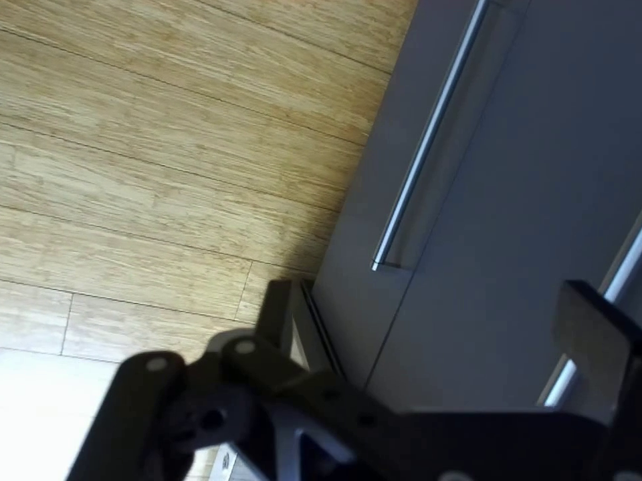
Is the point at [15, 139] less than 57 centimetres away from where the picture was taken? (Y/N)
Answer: N
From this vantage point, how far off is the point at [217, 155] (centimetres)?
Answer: Its depth is about 86.8 centimetres.
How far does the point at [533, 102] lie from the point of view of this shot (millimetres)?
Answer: I'd say 440 millimetres.
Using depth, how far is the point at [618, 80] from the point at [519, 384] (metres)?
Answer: Around 0.240 metres, point to point.
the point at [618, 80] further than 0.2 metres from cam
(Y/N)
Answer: Y
